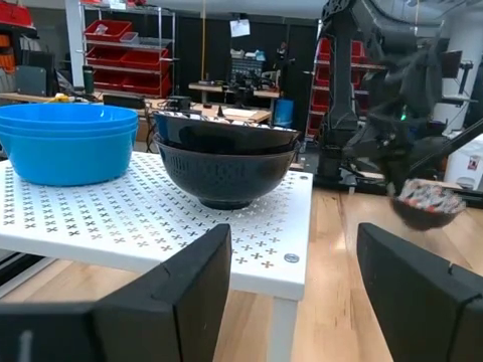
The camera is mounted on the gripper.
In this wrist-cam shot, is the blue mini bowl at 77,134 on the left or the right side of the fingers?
Hmm, left.

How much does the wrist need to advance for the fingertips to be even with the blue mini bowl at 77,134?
Roughly 0.164 m ahead of the tips.

